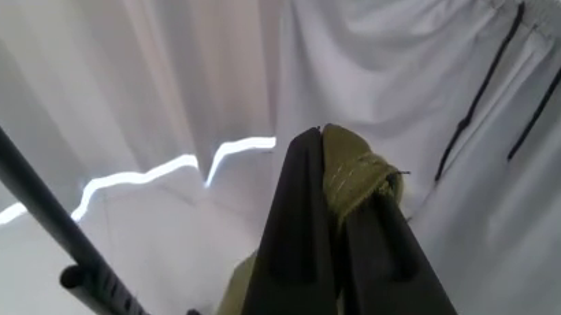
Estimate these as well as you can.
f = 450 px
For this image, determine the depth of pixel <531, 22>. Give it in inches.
Somewhere near 11.7in.

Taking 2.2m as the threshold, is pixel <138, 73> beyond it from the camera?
No

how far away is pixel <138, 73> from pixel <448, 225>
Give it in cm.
Estimated: 82.4cm.

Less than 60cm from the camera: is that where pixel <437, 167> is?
Yes

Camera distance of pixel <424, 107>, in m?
The camera is 0.412m from pixel <424, 107>.

